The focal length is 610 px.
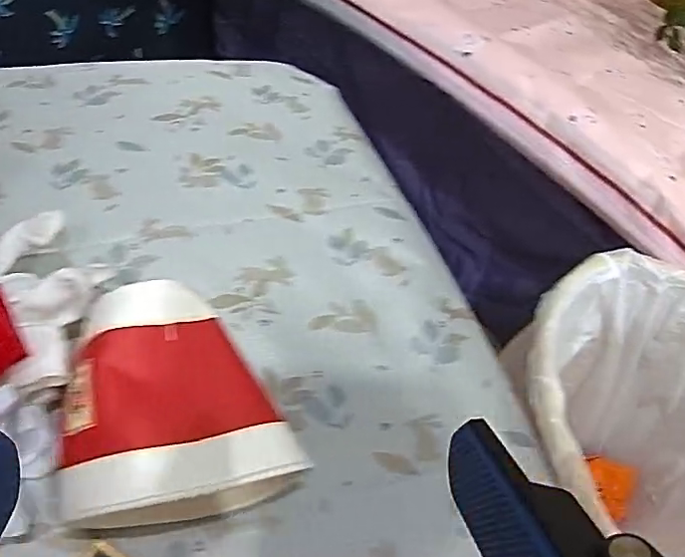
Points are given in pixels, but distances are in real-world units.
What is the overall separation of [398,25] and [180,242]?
29.8 centimetres

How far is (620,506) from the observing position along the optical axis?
0.464 meters

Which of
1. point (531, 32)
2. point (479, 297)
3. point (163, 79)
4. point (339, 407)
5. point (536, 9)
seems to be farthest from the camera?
point (479, 297)

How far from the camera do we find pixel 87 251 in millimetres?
287

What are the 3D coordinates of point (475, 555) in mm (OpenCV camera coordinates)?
(59, 114, 234)

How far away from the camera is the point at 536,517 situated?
8.6 cm

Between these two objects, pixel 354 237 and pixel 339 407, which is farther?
pixel 354 237

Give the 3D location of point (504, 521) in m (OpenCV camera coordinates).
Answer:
(0.028, 0.039, 0.092)

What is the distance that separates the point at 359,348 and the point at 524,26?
1.464 ft

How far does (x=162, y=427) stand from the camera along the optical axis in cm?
19.9

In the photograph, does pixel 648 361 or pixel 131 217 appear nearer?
pixel 131 217

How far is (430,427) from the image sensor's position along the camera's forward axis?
0.270 meters

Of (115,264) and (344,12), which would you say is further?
(344,12)

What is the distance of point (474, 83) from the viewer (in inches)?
18.23

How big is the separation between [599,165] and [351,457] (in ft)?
0.987

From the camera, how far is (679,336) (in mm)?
417

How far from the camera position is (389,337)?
0.301m

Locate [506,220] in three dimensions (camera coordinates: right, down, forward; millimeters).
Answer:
(185, -63, 667)

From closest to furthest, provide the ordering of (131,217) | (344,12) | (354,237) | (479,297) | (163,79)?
(131,217) → (354,237) → (163,79) → (344,12) → (479,297)

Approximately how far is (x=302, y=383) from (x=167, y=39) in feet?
2.085

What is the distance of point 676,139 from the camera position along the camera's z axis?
0.505m

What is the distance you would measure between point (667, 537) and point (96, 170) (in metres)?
0.507

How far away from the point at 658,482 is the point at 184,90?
48.9 centimetres
